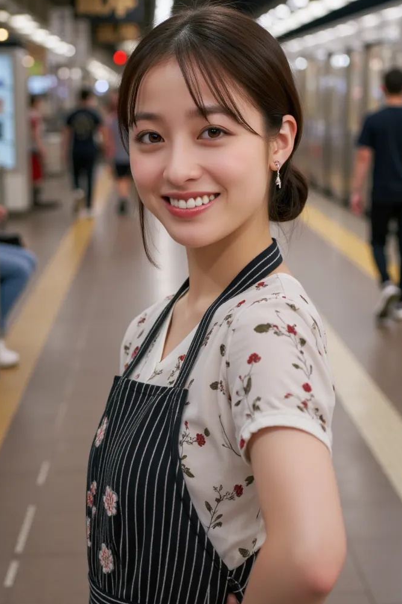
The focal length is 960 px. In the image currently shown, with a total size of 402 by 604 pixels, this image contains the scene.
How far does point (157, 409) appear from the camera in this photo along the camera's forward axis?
1116mm

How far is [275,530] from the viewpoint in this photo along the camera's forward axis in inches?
35.8

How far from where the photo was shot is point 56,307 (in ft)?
24.2

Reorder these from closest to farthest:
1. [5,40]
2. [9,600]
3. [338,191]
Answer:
[9,600], [5,40], [338,191]

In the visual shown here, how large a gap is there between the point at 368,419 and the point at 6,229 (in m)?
8.18

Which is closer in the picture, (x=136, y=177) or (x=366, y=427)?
(x=136, y=177)

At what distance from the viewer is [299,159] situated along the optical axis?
18.6 metres

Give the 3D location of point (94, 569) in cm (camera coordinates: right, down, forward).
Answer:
(-13, 33, 122)

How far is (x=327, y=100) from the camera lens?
15.8 metres

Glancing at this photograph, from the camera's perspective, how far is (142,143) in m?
1.14

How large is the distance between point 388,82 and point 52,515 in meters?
4.02

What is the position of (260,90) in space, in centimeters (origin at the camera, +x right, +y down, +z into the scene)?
(7, -25, 111)

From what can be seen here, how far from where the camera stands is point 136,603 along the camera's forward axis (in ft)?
3.76

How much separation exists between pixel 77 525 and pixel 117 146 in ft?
32.4

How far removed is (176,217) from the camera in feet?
3.70

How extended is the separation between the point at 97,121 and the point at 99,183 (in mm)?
6240

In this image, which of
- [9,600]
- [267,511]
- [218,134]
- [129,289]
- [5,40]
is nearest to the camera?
[267,511]

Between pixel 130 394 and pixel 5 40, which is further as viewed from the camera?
pixel 5 40

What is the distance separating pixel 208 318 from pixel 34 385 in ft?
14.3

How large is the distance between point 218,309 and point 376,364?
185 inches

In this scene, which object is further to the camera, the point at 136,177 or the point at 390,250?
the point at 390,250

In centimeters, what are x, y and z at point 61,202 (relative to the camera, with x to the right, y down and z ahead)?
(-227, -162, 1548)

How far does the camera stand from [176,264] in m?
9.24
